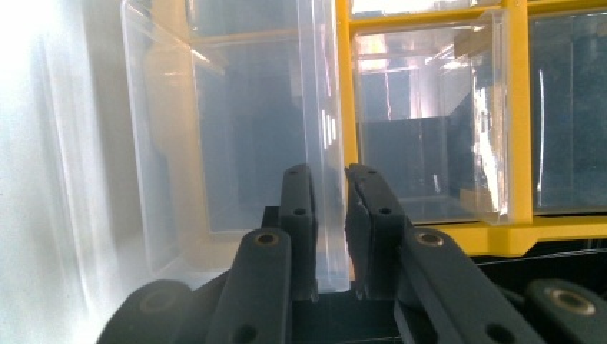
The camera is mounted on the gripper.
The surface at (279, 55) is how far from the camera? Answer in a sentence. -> Along the camera's viewing axis, the surface at (279, 55) is 0.167 meters out.
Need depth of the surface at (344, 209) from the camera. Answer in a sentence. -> From where the picture was taken, the surface at (344, 209) is about 0.090 meters away.
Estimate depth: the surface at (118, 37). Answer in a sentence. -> The surface at (118, 37) has a depth from the camera of 0.153 meters.
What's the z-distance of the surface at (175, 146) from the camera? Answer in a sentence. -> From the lens, the surface at (175, 146) is about 0.170 meters away.
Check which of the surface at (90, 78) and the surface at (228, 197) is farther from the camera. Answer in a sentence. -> Comparing the surface at (228, 197) and the surface at (90, 78), the more distant object is the surface at (228, 197).
